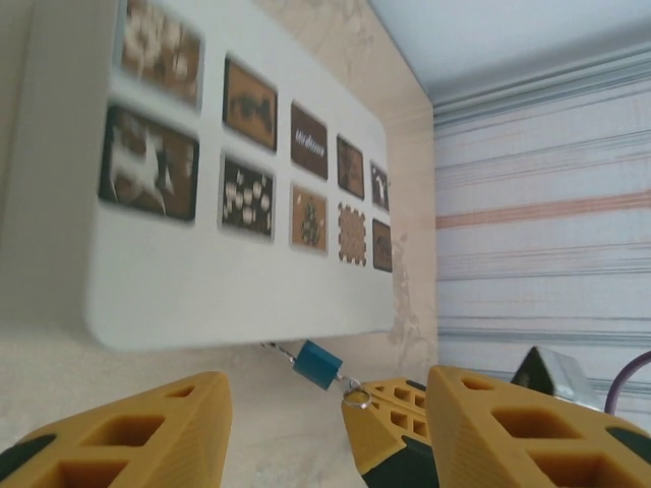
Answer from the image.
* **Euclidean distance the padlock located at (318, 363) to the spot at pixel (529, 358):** 4.8 inches
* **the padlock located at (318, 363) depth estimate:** 8.7 inches
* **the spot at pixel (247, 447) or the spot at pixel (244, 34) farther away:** the spot at pixel (247, 447)
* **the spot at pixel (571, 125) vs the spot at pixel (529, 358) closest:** the spot at pixel (529, 358)
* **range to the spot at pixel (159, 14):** 6.2 inches
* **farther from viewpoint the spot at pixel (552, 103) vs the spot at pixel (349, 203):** the spot at pixel (552, 103)
